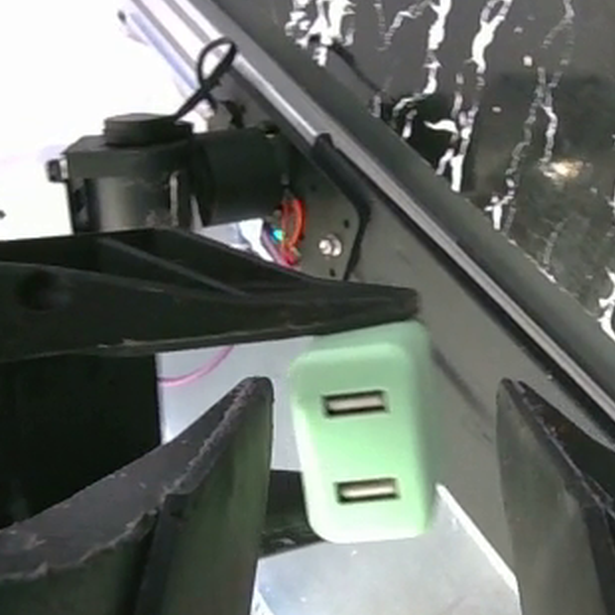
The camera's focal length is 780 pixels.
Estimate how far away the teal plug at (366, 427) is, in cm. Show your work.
Physical span ~ 4.2 cm
Opposite edges: (358, 332), (377, 538)
Apparent span = sqrt((377 - 358)**2 + (538 - 332)**2) = 207 px
Depth = focal length * physical span / apparent span = 780 * 4.2 / 207 = 15.8 cm
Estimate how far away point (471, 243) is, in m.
0.419
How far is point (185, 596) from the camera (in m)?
0.084
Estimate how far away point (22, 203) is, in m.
0.436
